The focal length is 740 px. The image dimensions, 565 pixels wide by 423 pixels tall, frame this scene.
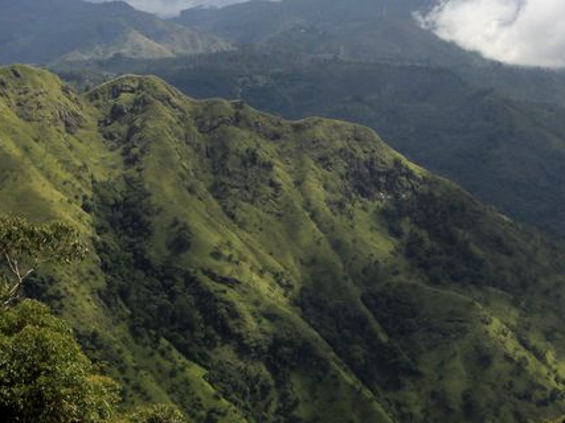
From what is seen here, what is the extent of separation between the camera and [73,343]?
2258 centimetres

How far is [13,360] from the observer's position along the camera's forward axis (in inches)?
798

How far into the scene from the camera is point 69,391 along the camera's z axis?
20.1 metres

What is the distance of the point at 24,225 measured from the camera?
5216cm

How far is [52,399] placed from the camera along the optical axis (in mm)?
19996

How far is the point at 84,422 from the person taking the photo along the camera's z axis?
66.4ft

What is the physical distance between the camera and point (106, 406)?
2175 centimetres

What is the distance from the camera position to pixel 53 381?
2000 cm
